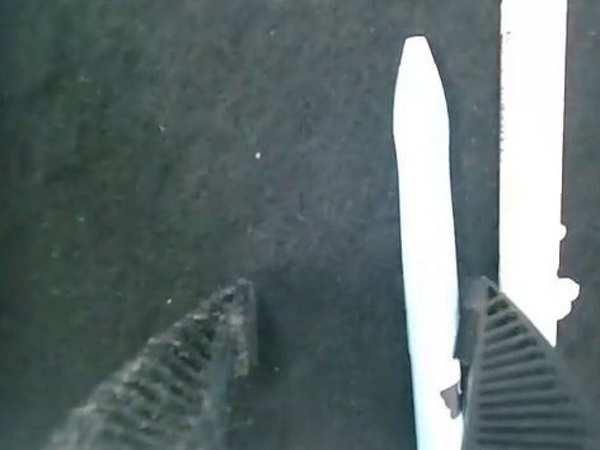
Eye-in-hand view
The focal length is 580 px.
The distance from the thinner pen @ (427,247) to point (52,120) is 87 mm.
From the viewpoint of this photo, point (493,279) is 135 mm away.
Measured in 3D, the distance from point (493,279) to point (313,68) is 64 mm.
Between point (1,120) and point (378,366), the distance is 100 mm.
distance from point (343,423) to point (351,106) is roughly 75 mm
